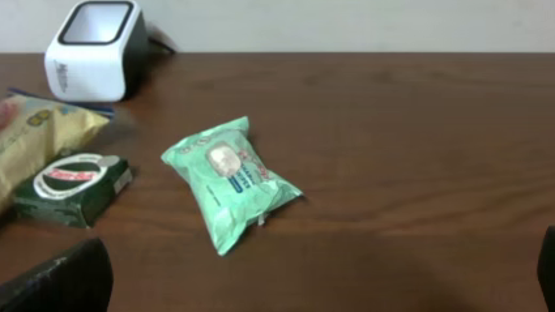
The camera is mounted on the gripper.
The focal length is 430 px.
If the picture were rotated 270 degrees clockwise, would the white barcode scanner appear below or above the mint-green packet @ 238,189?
below
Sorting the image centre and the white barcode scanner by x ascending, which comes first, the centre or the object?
the object
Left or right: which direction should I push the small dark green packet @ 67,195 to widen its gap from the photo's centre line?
left
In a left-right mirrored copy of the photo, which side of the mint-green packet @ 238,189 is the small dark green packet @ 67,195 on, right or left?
right
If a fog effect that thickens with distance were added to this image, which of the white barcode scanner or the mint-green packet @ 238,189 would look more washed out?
the white barcode scanner
